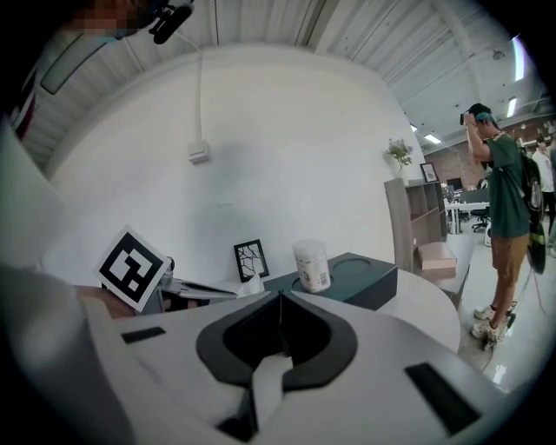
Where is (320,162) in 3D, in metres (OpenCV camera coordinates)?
(0.204, -0.306, 0.602)

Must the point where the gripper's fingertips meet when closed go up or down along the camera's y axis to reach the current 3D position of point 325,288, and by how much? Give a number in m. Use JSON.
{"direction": "down", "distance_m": 0.054}

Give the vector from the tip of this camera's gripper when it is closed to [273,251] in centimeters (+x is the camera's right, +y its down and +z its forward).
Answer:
(-1.9, 6.4, 44.9)

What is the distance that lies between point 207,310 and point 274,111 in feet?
2.669

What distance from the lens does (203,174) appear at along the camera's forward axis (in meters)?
0.504

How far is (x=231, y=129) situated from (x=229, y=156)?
0.155 m

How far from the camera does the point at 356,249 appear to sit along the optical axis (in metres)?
0.635

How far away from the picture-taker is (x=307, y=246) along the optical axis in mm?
219

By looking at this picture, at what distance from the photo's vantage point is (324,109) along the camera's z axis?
620mm

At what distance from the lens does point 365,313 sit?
0.061 m

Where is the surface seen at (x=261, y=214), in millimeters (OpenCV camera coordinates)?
(-73, -43, 548)

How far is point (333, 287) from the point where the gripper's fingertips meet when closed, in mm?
149

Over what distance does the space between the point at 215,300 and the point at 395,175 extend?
1.165 metres

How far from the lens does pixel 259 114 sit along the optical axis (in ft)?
1.798

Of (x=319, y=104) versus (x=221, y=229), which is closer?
(x=221, y=229)

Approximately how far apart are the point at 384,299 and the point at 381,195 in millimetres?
735

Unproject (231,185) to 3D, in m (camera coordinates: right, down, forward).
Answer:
(-0.202, -0.165, 0.526)

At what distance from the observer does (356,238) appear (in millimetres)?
635

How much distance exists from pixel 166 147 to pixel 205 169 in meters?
0.268

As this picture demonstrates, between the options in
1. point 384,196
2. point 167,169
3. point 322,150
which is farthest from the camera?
point 384,196

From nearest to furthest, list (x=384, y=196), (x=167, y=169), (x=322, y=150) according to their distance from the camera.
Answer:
1. (x=167, y=169)
2. (x=322, y=150)
3. (x=384, y=196)

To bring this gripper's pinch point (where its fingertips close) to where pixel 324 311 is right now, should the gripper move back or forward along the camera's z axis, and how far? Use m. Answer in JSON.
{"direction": "back", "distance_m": 0.038}

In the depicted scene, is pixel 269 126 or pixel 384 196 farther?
pixel 384 196

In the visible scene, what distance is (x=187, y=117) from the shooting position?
0.481 m

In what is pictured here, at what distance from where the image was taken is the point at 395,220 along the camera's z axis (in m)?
0.659

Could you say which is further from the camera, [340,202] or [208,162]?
[340,202]

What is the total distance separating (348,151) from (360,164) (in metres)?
0.105
